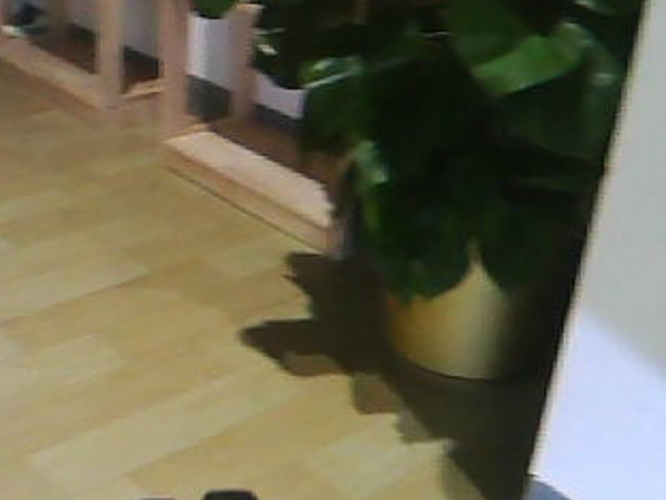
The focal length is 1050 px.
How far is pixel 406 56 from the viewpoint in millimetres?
1581

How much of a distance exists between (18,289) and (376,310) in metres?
0.710

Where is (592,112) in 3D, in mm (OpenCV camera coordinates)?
(321, -171, 1407)

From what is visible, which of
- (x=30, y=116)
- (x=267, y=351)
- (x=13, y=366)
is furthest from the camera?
(x=30, y=116)

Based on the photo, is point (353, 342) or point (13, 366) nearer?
point (13, 366)

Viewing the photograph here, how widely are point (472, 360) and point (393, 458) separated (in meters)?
0.263

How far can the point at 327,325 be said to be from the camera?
6.707 ft

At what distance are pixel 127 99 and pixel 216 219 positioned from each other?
0.640 m

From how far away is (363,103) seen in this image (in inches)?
61.44

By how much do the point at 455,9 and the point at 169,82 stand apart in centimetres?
139.0

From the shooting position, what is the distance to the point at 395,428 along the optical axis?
1774mm

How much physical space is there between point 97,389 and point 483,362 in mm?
665

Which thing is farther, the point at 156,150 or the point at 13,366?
the point at 156,150

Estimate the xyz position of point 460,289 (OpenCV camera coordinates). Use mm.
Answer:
(206, 66, 1786)

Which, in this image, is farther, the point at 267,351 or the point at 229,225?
the point at 229,225

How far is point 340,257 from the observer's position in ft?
7.555

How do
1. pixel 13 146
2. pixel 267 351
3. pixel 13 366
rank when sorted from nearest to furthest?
pixel 13 366
pixel 267 351
pixel 13 146

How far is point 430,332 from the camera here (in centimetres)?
186.4

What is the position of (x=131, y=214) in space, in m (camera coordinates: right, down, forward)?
(-0.458, -0.082, 2.398)

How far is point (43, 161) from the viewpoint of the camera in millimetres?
2619

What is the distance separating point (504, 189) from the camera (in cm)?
167.2

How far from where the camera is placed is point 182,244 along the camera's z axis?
2.291 metres

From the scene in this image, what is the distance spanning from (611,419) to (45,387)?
0.901 metres
